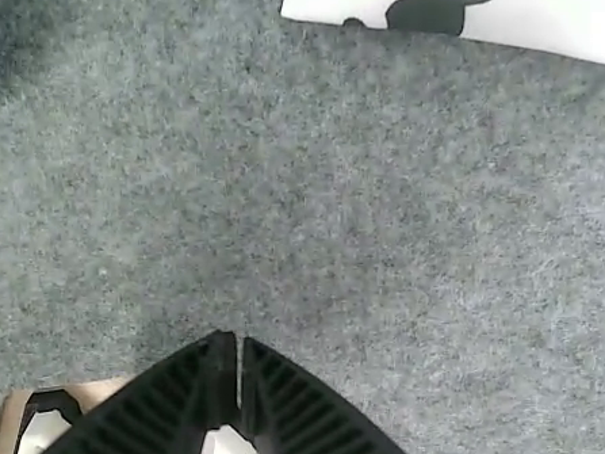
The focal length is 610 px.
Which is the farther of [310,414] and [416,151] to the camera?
[416,151]

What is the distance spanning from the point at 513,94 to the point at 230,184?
94 millimetres

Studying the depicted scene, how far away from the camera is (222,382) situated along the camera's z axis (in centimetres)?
12.0

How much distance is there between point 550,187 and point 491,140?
0.088ft

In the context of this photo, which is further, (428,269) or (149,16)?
(428,269)

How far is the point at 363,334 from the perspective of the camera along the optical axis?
0.744 feet

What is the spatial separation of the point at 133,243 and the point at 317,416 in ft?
0.41

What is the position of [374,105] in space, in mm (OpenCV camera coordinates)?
(23, -38, 196)

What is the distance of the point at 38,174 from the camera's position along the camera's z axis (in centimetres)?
20.1

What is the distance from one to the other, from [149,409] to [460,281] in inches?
5.66

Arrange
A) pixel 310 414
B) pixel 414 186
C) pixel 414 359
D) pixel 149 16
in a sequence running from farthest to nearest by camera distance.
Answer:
pixel 414 359 → pixel 414 186 → pixel 149 16 → pixel 310 414

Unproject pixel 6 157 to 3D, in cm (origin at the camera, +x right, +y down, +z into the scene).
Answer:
(-9.7, -2.3, 19.9)

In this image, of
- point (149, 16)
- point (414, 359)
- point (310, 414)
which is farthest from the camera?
point (414, 359)

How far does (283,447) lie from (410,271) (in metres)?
0.13

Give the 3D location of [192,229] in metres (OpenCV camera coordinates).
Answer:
(-0.038, 0.001, 0.209)

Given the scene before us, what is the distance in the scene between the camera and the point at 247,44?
0.617 feet

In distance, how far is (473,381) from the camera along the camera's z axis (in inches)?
9.30

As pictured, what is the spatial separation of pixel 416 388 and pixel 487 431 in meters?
0.04

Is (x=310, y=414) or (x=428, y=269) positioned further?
(x=428, y=269)

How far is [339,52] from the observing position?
7.47 inches

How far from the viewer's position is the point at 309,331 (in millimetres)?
225

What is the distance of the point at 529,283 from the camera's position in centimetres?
22.2

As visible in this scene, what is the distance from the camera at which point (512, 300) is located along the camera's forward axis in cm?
22.4
